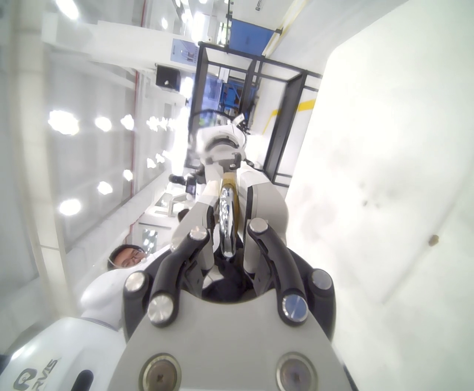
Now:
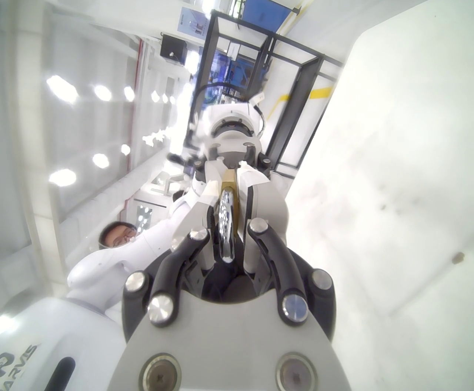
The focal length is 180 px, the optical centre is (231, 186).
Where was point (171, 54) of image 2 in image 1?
[166, 82]
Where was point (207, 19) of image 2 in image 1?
[197, 48]
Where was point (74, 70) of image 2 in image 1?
[75, 104]
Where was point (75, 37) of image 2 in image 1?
[75, 73]
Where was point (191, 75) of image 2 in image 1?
[186, 100]
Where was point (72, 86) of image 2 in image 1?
[75, 119]
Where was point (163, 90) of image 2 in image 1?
[161, 115]
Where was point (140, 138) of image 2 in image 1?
[142, 162]
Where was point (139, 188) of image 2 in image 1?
[144, 211]
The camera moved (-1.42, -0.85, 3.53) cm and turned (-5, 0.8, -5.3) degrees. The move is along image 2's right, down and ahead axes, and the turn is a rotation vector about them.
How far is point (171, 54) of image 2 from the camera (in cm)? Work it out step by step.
Match in image 1: (166, 82)
Lens distortion: small
With the camera's turn undone = (166, 82) rotated by (5, -0.8, 5.3) degrees = (171, 53)
Parallax in y = 53 - 54 = -1 px, too small to triangulate
Depth by eye: about 347.8 cm
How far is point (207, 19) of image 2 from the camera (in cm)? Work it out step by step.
Match in image 1: (197, 48)
Lens distortion: too large to triangulate
Depth by eye: about 336.7 cm
